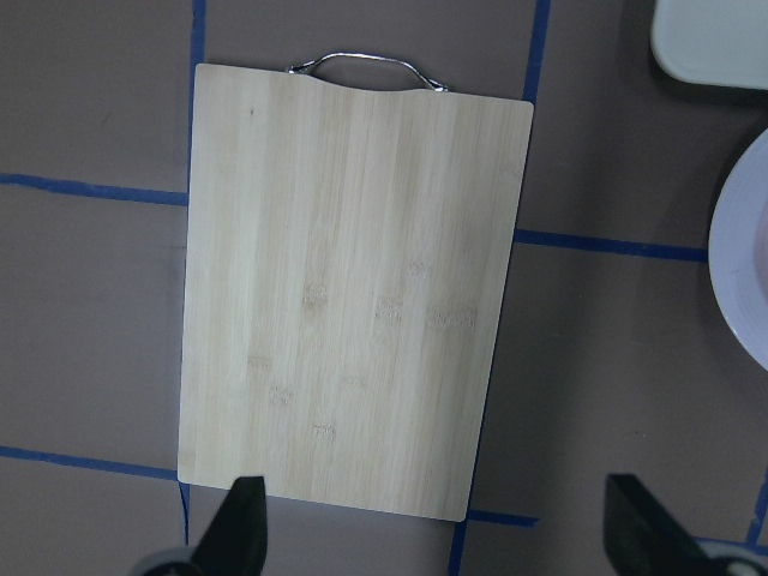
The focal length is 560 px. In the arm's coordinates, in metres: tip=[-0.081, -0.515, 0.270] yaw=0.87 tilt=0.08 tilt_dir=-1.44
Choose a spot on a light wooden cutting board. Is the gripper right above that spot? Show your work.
Light wooden cutting board: pixel (348, 288)
Going straight down, the gripper lands at: (424, 305)
Offset right in the image ≈ -0.057 m
Offset up in the image ≈ 0.013 m
Image right, in the arm's axes = (cos(yaw), sin(yaw)) = (cos(0.87), sin(0.87)) = (0.645, 0.764)
Image up, in the arm's axes = (-sin(yaw), cos(yaw)) = (-0.764, 0.645)
Move = offset right * image right + offset up * image up = -0.057 * (0.645, 0.764) + 0.013 * (-0.764, 0.645) = (-0.047, -0.035) m
Goal = tip + move = (-0.081, -0.515) + (-0.047, -0.035) = (-0.128, -0.550) m
Length of the move = sqrt((-0.047)^2 + (-0.035)^2) = 0.059 m
Lined up (within 0.02 m)? 0.059 >= 0.02, so no
